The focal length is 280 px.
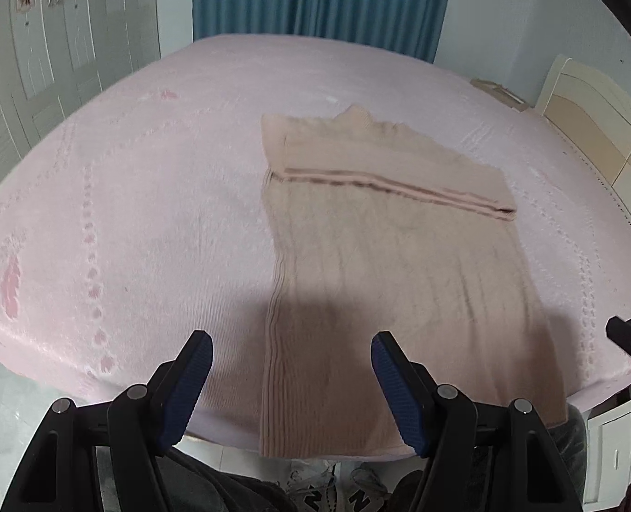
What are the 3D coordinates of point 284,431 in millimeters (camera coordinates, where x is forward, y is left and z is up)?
(170, 20, -122)

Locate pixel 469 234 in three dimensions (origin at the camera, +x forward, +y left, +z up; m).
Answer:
(0.325, -0.197, 0.029)

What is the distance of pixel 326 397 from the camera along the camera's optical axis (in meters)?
0.187

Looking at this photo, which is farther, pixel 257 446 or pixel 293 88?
pixel 293 88

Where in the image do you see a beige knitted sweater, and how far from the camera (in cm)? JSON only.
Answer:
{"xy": [388, 265], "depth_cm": 26.8}

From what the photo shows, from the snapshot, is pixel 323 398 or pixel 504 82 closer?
pixel 323 398

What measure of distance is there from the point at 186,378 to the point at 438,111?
2.665ft

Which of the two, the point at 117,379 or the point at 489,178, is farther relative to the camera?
the point at 489,178

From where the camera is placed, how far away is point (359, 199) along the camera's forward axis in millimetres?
324

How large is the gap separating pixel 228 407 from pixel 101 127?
594mm

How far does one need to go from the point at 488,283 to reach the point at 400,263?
11.0 cm

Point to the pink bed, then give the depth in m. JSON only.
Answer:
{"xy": [135, 200], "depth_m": 0.294}

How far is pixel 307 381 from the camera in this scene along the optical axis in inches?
7.57

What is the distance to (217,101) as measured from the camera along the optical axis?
499mm

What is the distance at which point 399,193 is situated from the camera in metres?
0.349

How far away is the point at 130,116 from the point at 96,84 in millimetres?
1432

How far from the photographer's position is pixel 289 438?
0.168m

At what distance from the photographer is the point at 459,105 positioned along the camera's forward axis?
0.765 meters

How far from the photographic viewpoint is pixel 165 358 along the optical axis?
18.9 cm
